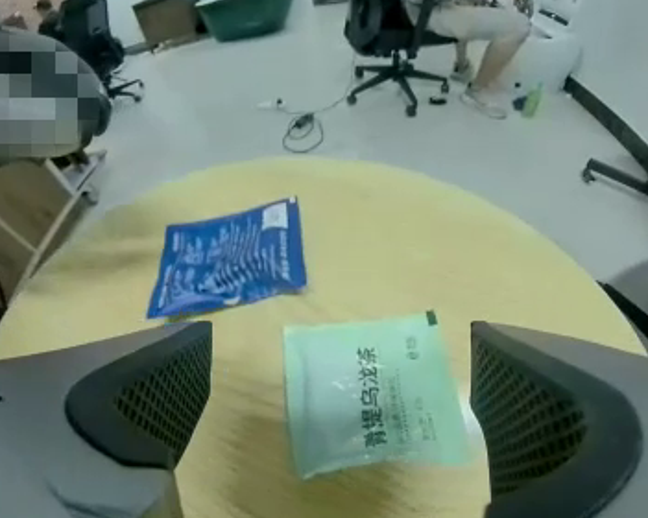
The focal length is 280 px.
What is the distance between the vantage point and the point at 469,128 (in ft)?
5.619

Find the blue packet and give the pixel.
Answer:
[233,259]

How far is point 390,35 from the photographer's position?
54.17 inches

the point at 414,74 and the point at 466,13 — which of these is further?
the point at 414,74

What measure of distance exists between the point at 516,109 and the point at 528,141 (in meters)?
0.421

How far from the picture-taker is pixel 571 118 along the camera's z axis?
167.5 centimetres

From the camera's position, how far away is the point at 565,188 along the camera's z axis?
1373mm

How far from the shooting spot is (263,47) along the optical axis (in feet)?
9.785

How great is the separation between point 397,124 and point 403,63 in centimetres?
58.3

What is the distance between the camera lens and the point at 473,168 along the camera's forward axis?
5.059 feet

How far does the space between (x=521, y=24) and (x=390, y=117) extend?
1096 millimetres

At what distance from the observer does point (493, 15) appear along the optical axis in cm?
109.0

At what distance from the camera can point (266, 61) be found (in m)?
2.668

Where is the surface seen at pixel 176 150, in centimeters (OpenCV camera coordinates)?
(-121.3, -83.8, 199.8)

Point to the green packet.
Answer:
(373, 399)

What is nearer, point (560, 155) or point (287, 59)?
point (560, 155)

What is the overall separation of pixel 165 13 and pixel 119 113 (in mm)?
2649

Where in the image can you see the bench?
(528,253)

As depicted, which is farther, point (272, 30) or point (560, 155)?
point (272, 30)

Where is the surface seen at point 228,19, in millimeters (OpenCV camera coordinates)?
(-1492, -3477, 3062)
